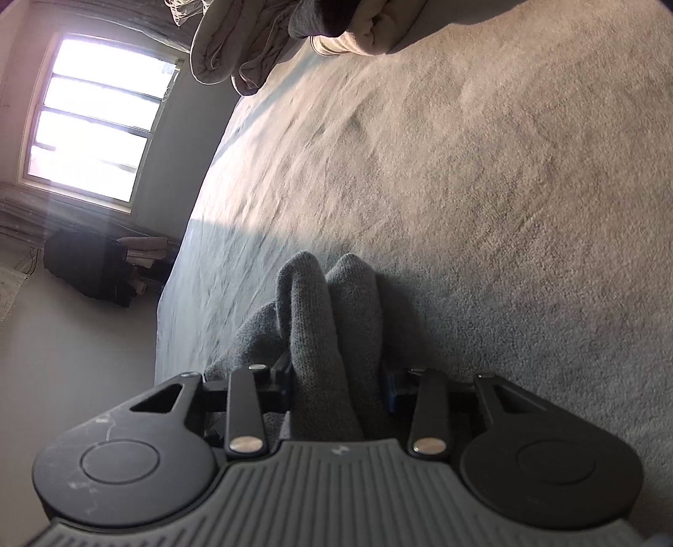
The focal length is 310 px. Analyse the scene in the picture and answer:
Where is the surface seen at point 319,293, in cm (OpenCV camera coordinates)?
(-0.8, 0.6, 12.7)

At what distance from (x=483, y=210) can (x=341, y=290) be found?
0.070 metres

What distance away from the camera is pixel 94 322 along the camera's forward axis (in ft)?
6.271

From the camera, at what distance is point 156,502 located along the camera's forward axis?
3.6 cm

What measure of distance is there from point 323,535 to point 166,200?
2747 mm

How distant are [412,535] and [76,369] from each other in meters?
2.442

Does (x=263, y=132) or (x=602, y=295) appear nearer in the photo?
(x=602, y=295)

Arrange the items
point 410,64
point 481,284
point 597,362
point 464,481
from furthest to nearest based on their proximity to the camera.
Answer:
point 410,64, point 481,284, point 597,362, point 464,481

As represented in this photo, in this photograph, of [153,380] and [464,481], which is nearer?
[464,481]

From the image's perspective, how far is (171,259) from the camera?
97.00 inches

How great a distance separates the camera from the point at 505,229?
0.354ft

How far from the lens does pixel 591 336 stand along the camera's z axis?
0.072 meters

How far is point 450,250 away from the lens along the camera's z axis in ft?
0.422

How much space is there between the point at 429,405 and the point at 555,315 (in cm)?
5.3

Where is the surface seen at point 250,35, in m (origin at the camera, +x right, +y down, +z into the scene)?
(-0.253, -0.694, 0.666)

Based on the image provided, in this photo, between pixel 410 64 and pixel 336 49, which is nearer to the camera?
pixel 410 64

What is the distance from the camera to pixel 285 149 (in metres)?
0.361

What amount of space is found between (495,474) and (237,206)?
536 millimetres

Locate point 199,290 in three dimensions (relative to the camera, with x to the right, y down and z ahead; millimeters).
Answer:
(-315, 25, 659)

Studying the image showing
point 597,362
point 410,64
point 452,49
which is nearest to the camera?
point 597,362

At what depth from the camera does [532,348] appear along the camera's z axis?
8.9cm

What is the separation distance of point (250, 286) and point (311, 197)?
0.139 metres

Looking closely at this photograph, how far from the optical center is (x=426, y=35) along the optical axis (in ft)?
0.567
